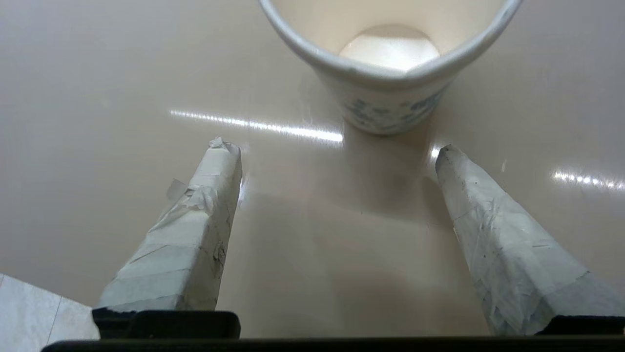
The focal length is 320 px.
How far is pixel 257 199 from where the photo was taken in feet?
0.535

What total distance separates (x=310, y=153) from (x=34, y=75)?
215 mm

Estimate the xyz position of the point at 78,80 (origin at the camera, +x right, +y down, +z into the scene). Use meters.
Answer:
(-0.158, -0.064, 0.211)

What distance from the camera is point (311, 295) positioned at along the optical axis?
0.149m

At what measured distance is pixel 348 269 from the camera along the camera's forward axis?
0.146 metres

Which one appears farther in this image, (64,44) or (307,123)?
(64,44)

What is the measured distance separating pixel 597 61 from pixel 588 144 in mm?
36

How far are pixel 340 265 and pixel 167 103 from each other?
0.137 meters

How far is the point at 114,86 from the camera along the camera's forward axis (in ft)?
0.662

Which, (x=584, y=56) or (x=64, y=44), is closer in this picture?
(x=584, y=56)

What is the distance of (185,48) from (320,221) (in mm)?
134

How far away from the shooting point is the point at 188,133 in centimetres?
18.1

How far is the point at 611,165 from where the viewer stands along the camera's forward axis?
0.125 metres

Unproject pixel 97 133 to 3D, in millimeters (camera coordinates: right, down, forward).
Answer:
(-136, -27, 199)

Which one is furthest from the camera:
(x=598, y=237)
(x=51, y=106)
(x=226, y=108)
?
(x=51, y=106)

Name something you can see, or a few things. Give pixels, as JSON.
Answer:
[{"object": "cup", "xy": [391, 97]}]

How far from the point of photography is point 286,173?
0.528 ft

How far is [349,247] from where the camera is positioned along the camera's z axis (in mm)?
147
